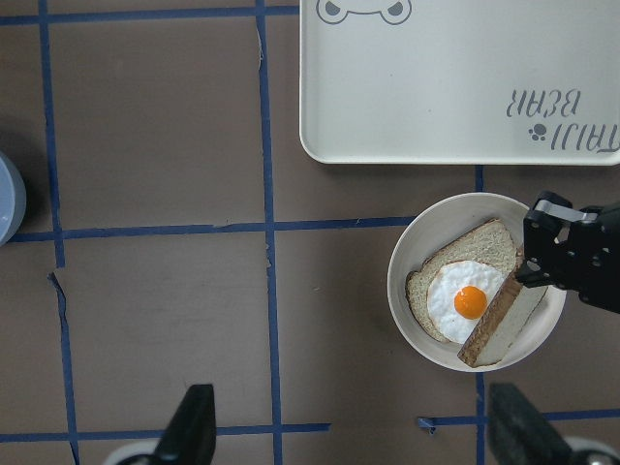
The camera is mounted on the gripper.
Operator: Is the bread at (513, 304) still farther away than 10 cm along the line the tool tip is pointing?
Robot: Yes
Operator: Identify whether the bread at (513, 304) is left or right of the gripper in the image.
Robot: Right
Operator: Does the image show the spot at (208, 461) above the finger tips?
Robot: No
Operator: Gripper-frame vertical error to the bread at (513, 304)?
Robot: 3.2 cm down
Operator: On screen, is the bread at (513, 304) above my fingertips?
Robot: Yes
